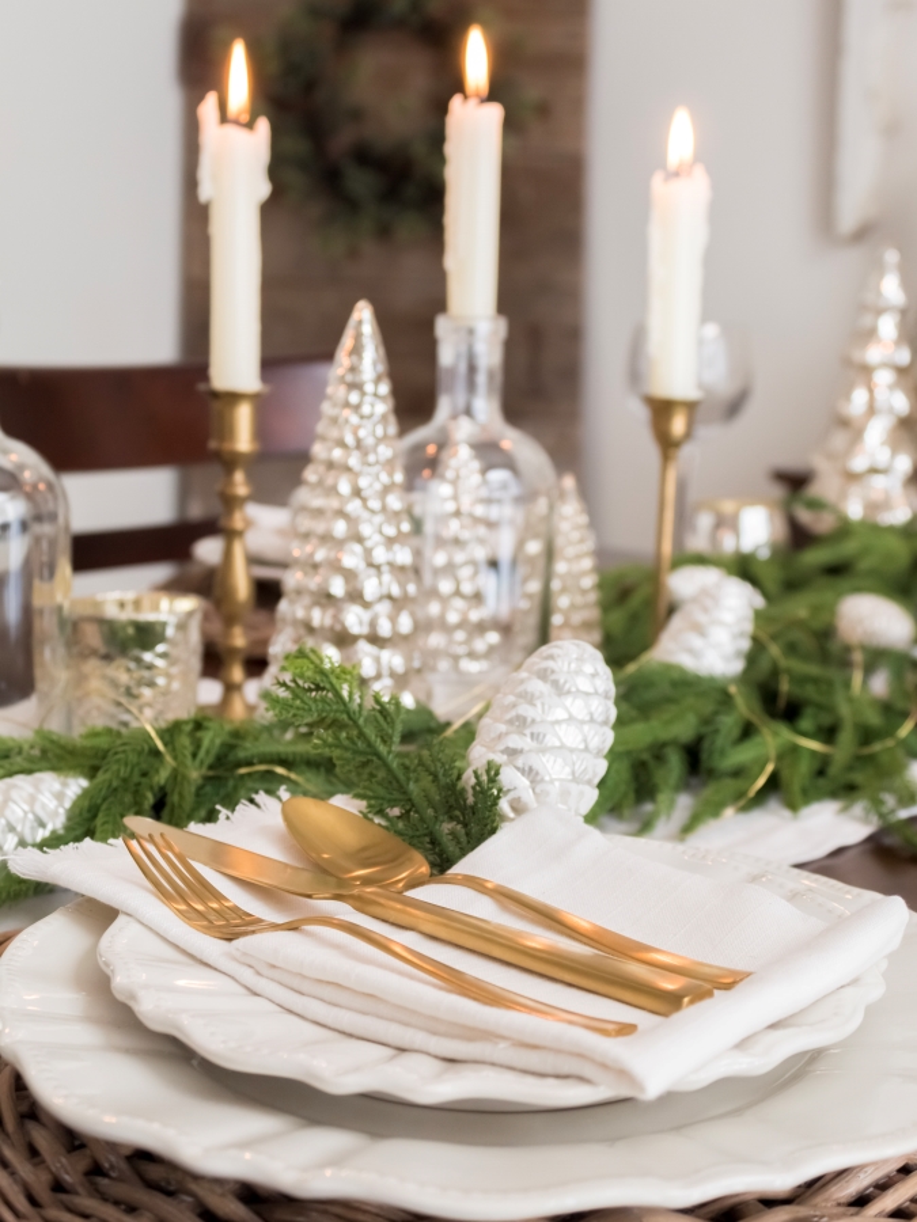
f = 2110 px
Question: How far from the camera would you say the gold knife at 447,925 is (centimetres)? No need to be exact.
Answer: The camera is 61 centimetres from the gold knife at 447,925.

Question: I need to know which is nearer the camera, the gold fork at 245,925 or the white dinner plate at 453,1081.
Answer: The white dinner plate, I think.

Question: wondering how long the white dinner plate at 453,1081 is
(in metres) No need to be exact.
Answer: around 0.20 metres

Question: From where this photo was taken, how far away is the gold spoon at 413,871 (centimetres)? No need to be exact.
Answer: Around 67 centimetres.

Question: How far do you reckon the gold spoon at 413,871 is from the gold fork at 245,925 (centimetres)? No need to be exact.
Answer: Just about 7 centimetres.

